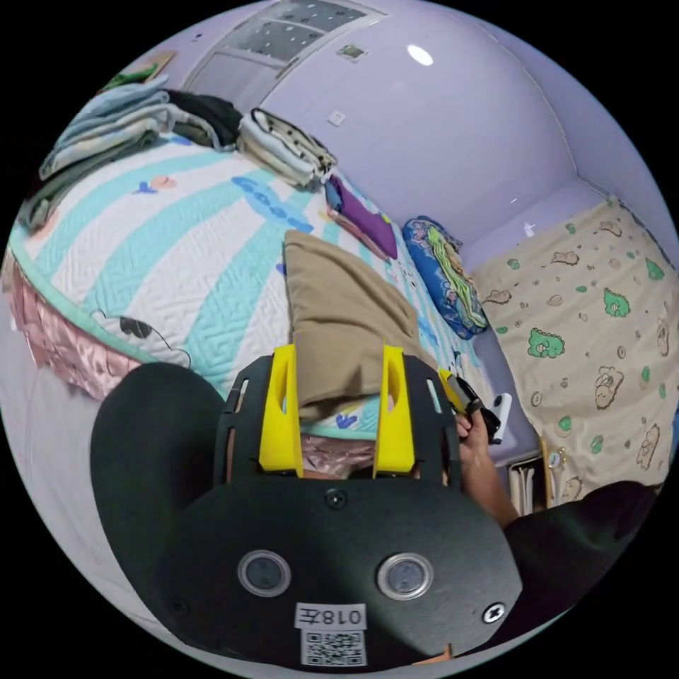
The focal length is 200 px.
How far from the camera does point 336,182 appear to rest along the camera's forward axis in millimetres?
674

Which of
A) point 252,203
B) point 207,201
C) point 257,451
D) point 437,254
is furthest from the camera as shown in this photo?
point 437,254

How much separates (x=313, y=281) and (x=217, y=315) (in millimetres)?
140

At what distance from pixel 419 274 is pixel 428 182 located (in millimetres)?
904

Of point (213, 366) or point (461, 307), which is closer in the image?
point (213, 366)

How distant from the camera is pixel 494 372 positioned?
1.141 meters

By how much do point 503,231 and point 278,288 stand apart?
2236 millimetres

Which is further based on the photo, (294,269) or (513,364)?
(513,364)

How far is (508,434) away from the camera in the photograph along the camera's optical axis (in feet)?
3.020

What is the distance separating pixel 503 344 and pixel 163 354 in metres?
1.535

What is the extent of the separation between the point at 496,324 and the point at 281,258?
144.9 cm

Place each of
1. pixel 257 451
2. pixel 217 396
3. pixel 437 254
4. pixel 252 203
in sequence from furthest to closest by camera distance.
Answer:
1. pixel 437 254
2. pixel 252 203
3. pixel 217 396
4. pixel 257 451

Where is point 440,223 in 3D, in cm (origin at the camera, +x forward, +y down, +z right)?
(152.5, -113.2, 92.3)

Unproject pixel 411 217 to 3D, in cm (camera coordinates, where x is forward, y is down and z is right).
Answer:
(150.3, -113.9, 62.9)

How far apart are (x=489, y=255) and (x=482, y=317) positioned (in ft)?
2.306

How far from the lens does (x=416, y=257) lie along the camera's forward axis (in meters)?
1.298

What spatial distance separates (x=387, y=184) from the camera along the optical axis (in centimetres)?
128.4

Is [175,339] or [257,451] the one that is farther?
[175,339]

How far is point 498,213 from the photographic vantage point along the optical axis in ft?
4.338

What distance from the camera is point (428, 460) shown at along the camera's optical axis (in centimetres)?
6.1

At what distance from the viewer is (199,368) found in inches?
7.40

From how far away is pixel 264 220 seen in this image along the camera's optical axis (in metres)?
0.352

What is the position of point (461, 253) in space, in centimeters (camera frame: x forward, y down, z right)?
(166.4, -91.7, 120.5)
